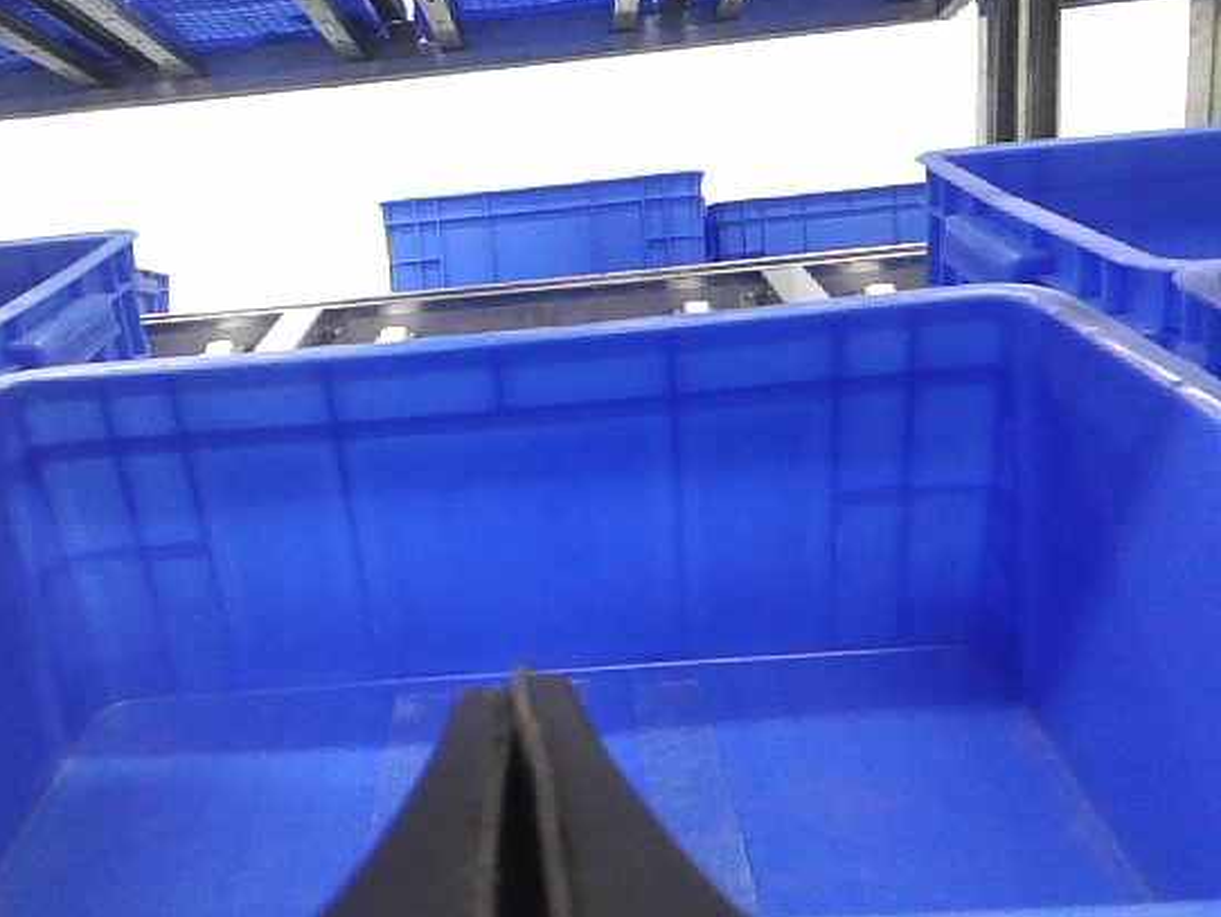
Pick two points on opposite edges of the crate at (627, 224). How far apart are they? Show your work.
True size ≈ 41.6 cm
Edges: (391, 247), (703, 216)
Apparent size = √((703 - 391)² + (247 - 216)²) = 314 px
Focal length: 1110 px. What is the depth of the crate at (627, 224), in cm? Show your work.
Depth = focal length · true size / apparent size = 1110 · 41.6 / 314 = 147.1 cm
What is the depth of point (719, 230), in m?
1.810
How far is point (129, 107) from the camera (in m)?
2.079
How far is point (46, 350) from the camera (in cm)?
60.0
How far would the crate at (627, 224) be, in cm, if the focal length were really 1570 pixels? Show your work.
Depth = focal length · true size / apparent size = 1570 · 41.6 / 314 = 208.0 cm
